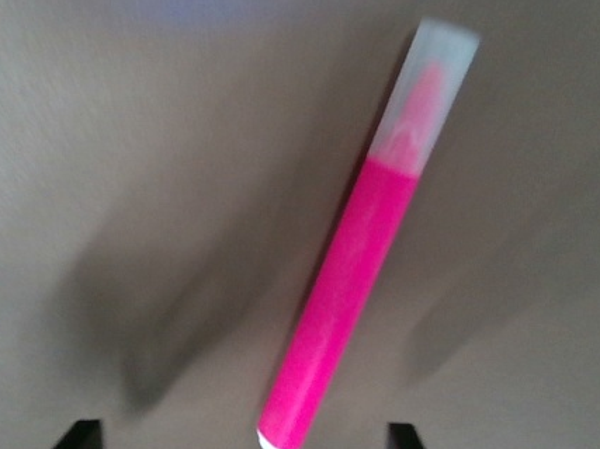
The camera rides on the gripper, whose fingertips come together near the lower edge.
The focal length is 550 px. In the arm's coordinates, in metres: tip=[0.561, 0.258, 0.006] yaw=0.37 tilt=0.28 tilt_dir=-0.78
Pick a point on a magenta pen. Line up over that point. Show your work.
Magenta pen: pixel (356, 274)
Spot straight below the gripper: (247, 418)
Offset right in the image ≈ 0.031 m
Offset up in the image ≈ 0.052 m
Image right, in the arm's axes = (cos(yaw), sin(yaw)) = (cos(0.37), sin(0.37)) = (0.932, 0.362)
Image up, in the arm's axes = (-sin(yaw), cos(yaw)) = (-0.362, 0.932)
Move = offset right × image right + offset up × image up = 0.031 × (0.932, 0.362) + 0.052 × (-0.362, 0.932) = (0.010, 0.060) m
Target = tip + move = (0.561, 0.258) + (0.010, 0.060) = (0.571, 0.318) m
Length of the move = √(0.010² + 0.060²) = 0.061 m
Already lined up (within 0.02 m)? 0.061 ≥ 0.02, so no
